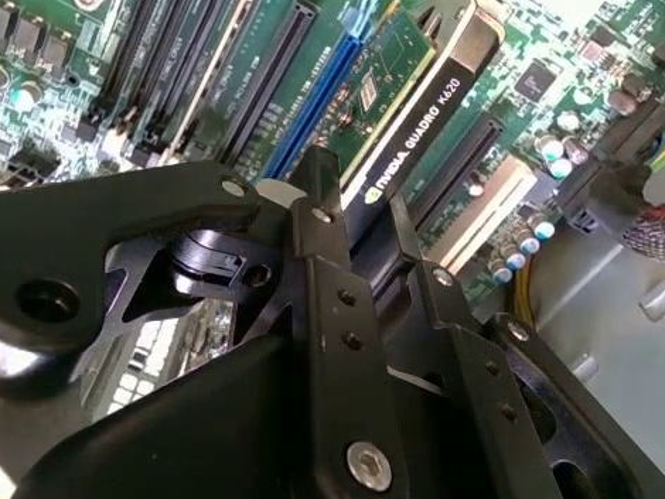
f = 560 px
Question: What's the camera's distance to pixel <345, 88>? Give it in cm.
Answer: Approximately 16.6 cm

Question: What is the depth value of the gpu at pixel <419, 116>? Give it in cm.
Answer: Approximately 12.6 cm

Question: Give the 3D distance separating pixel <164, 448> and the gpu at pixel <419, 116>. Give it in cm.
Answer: Approximately 9.0 cm

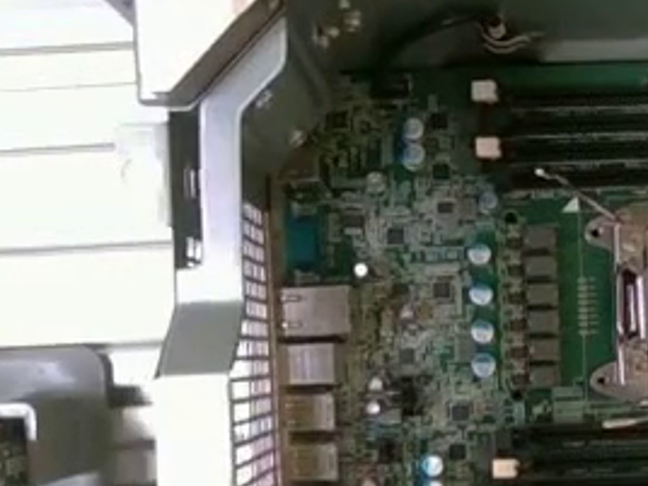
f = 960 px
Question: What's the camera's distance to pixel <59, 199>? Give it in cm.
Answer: Approximately 40.4 cm

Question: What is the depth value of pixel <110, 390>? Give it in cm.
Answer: Approximately 39.1 cm

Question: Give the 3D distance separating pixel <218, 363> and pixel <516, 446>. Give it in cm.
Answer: Approximately 15.9 cm

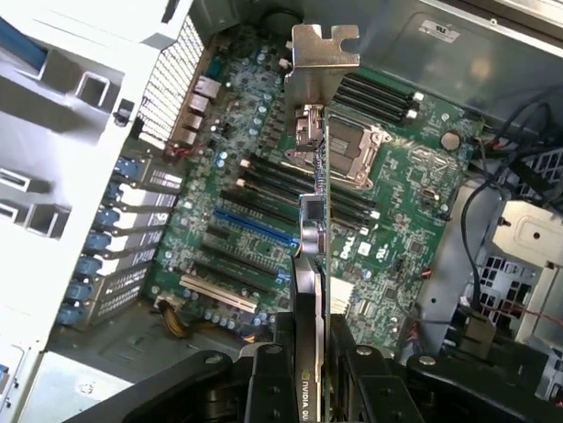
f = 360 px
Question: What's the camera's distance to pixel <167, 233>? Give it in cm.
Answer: Approximately 39.7 cm

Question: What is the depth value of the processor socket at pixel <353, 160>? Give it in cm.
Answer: Approximately 39.3 cm

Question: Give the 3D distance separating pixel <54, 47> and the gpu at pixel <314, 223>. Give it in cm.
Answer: Approximately 42.3 cm

